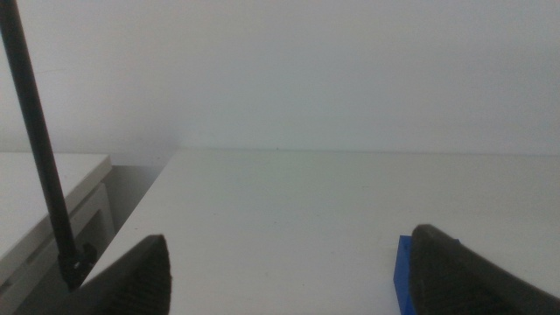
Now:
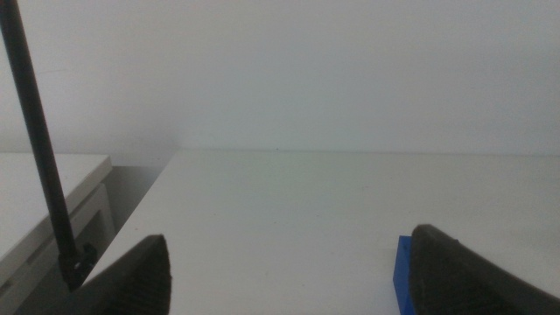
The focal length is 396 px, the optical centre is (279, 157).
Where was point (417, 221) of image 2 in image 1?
[418, 221]
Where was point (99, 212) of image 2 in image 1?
[99, 211]
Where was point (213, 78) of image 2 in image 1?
[213, 77]
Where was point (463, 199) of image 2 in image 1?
[463, 199]
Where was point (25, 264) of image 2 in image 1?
[25, 264]
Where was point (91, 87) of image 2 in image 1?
[90, 87]
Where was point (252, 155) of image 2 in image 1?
[252, 154]
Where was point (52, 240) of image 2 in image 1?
[52, 239]
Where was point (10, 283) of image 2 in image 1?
[9, 282]
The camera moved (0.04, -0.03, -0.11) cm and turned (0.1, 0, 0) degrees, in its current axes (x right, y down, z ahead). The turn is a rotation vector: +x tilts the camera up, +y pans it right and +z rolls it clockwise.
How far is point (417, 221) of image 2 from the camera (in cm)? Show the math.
Match in image 1: (418, 221)
Lens distortion: small
Without the rotation = (418, 221) rotated by (-0.1, 0, 0) degrees = (418, 222)
Parallax in x = 418 − 417 = 1 px, too small to triangulate
Depth by eye ≈ 47.2 cm
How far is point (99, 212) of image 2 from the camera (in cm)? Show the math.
Match in image 1: (99, 211)
Lens distortion: small
Without the rotation = (99, 211) rotated by (-0.1, 0, 0) degrees = (99, 212)
Parallax in x = 99 − 99 = 0 px, too small to triangulate
Depth by eye ≈ 63.8 cm
